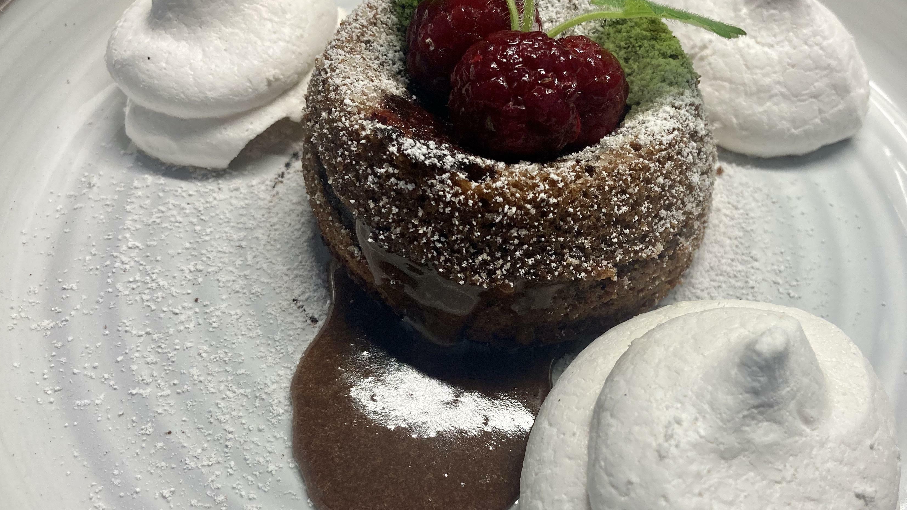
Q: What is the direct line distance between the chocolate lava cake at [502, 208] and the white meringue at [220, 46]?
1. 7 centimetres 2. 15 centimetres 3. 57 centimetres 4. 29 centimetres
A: 1
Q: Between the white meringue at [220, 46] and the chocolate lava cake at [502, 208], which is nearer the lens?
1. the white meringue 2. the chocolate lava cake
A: 2
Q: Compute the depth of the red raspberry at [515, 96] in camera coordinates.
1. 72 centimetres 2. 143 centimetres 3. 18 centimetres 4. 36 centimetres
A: 3
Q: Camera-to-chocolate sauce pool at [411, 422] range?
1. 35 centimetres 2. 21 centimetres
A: 2
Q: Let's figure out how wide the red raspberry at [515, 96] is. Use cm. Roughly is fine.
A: 2 centimetres
